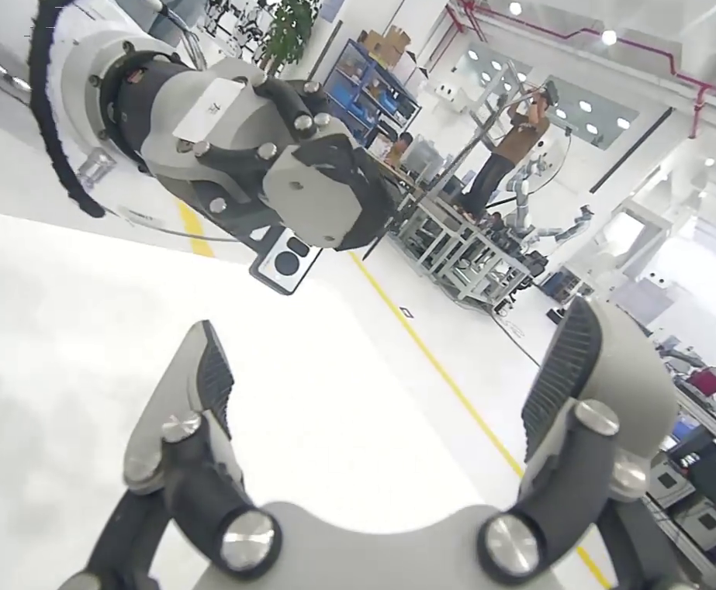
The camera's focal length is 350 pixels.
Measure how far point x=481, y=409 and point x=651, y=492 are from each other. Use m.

About 1.47 meters apart.

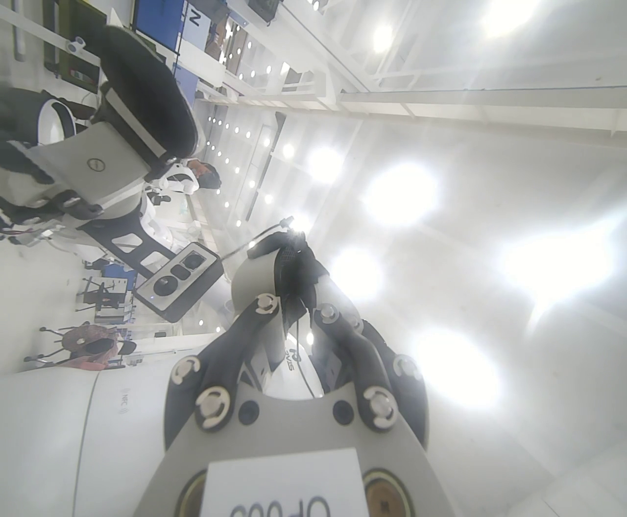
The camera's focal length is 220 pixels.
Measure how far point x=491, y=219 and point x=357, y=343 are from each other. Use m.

About 3.44 meters apart.

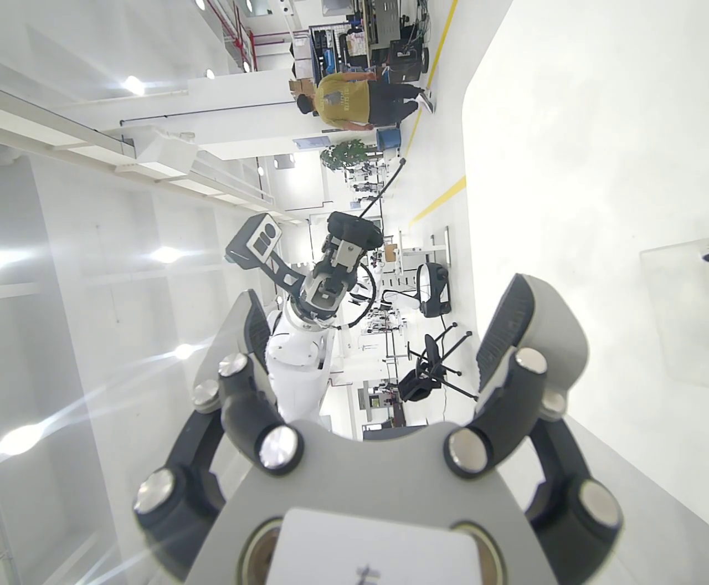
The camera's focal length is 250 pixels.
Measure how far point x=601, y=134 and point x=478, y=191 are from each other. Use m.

About 0.29 meters apart.

